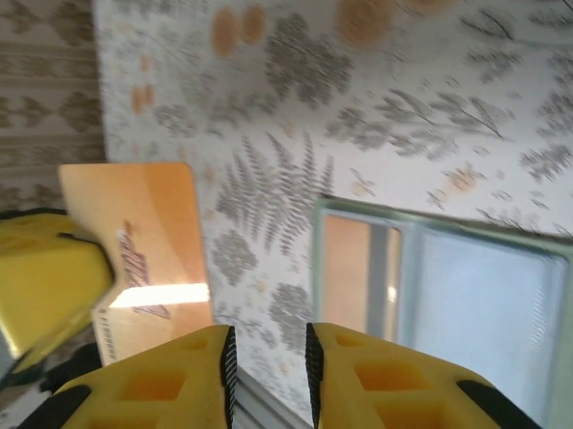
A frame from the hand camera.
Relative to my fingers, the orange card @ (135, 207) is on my left.
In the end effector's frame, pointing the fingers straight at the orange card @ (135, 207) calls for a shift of 40 millimeters left and 21 millimeters up.
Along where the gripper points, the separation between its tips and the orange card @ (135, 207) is 33 millimeters.
